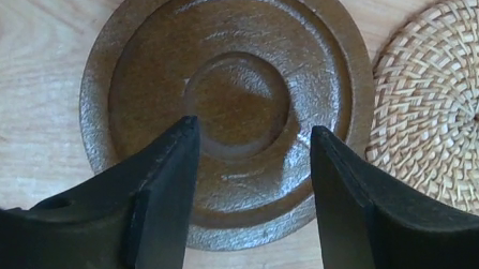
For the fingers to line up with the tan coaster seen at 468,102, the hand should shift 9.5 cm right.
The fingertips would come level with the tan coaster seen at 468,102 after a forward move of 3.1 cm.
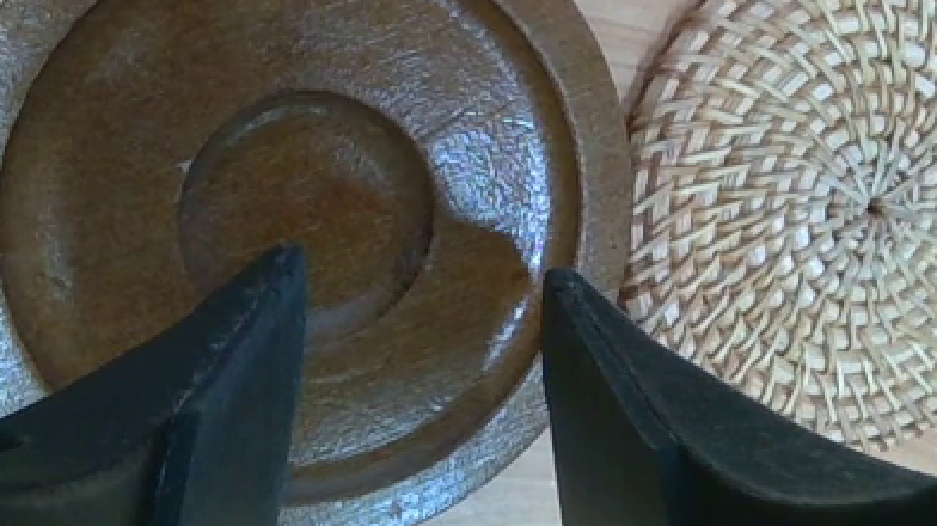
For the fingers to line up with the dark brown coaster seen at 276,180, the hand should shift 2.3 cm left.
The fingertips would come level with the dark brown coaster seen at 276,180 after a forward move of 1.0 cm.
